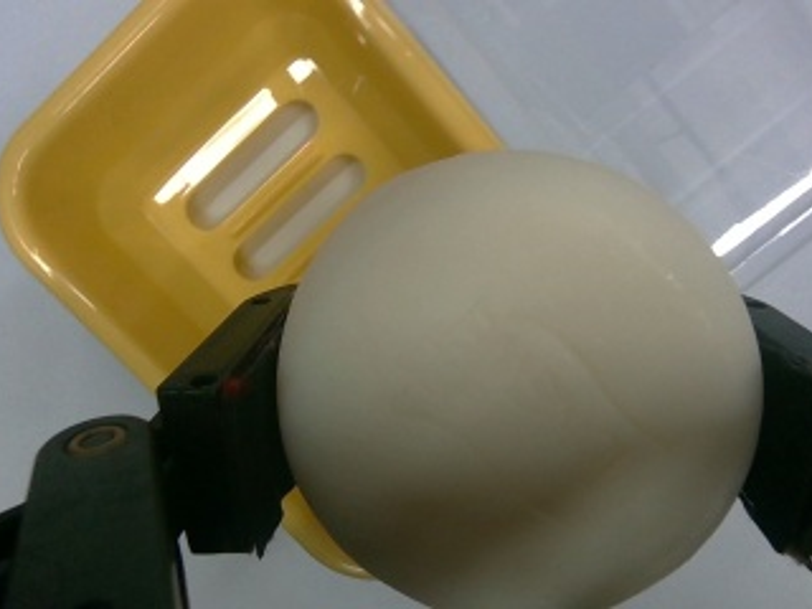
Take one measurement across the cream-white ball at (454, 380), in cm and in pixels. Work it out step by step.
Physical span ≈ 6.5 cm
Edges: (280, 380), (759, 380)
Span in the image = 759 - 280 = 479 px
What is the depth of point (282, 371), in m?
0.077
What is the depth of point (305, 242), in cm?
14.2
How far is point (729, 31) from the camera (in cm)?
14.2
